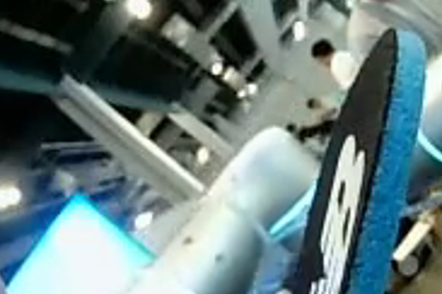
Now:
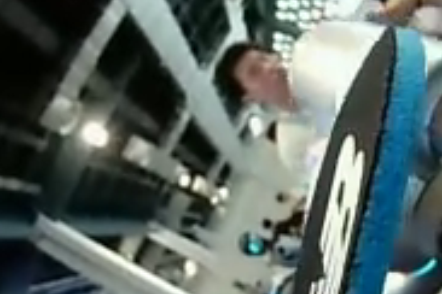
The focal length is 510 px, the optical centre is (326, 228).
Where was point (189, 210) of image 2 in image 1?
[214, 99]
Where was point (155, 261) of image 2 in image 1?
[171, 141]
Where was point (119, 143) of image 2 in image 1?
[160, 19]
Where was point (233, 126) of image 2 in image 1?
[277, 26]
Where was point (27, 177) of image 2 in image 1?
[62, 36]
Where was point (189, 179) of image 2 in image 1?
[222, 68]
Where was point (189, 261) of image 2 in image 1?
[203, 148]
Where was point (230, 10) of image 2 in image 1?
out of view
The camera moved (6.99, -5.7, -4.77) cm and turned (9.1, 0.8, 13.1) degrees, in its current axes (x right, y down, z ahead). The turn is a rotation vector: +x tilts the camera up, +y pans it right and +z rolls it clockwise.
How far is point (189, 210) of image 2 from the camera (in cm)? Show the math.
Same point in image 1: (214, 99)
Lens distortion: too large to triangulate
Depth by eye ~ 797.2 cm
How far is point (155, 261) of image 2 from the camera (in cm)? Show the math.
Same point in image 1: (171, 141)
Lens distortion: too large to triangulate
Depth by eye ~ 765.4 cm
